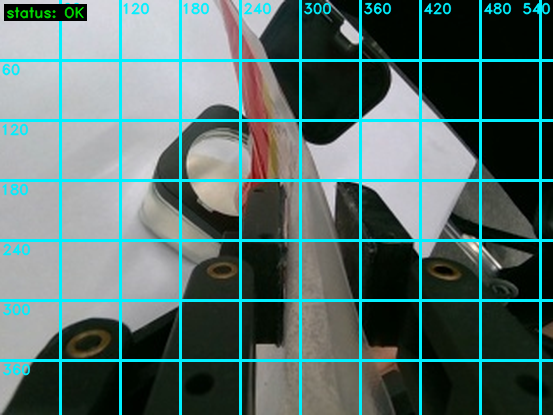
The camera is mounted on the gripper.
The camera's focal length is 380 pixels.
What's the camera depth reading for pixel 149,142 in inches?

11.5

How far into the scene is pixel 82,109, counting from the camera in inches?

10.9

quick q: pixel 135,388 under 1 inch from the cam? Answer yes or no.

no

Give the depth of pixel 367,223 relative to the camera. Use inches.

3.4

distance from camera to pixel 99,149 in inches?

10.8

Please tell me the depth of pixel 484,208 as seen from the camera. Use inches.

56.5

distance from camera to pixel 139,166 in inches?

11.1

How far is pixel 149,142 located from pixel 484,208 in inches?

57.1

